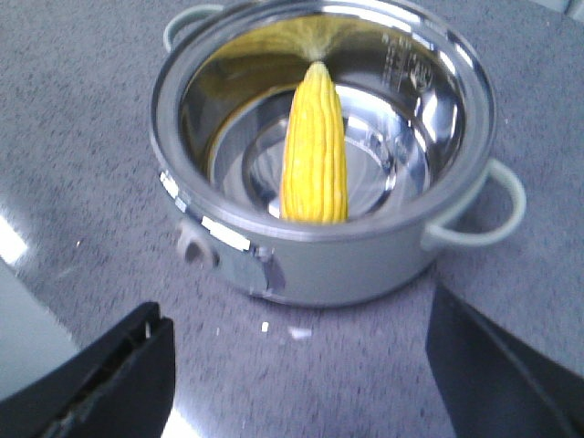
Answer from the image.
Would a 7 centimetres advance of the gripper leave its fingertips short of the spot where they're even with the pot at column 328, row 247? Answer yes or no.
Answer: yes
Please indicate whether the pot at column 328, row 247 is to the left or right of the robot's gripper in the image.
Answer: right
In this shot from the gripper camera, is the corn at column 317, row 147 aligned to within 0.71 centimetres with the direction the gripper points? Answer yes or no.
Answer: no
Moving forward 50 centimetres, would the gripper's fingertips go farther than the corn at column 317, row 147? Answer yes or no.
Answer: yes
